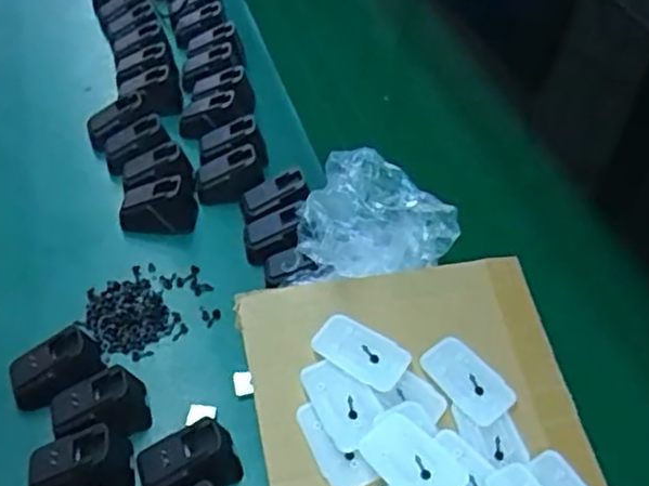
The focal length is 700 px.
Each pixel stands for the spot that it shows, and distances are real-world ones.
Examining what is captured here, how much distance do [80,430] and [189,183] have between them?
0.927 feet

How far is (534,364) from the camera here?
533 mm

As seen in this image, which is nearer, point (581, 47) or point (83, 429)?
point (83, 429)

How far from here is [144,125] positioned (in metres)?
0.707

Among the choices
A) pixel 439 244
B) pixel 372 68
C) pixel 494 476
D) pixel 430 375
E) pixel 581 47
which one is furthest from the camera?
pixel 372 68

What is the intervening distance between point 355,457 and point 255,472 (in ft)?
0.250

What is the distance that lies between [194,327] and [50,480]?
0.166m

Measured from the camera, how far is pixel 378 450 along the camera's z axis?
469mm

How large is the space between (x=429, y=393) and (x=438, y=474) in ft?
0.216

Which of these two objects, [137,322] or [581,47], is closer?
[137,322]

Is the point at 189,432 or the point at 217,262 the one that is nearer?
the point at 189,432

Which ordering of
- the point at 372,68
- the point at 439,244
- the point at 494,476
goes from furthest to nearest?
1. the point at 372,68
2. the point at 439,244
3. the point at 494,476

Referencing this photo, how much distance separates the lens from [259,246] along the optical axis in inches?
24.85

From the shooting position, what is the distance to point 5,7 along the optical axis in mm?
955

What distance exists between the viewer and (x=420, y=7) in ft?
5.180

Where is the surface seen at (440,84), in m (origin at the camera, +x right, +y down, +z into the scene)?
(0.281, -0.380, 1.731)

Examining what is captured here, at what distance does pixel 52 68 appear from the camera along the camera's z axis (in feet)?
2.846

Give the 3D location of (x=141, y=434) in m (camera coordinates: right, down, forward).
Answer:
(-0.135, 0.142, 0.513)

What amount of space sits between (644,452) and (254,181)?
737 millimetres

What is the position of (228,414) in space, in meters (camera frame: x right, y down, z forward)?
(-0.073, 0.130, 0.524)

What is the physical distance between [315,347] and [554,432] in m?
0.184

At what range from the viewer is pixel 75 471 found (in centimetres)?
46.4

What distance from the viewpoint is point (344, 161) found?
589 mm
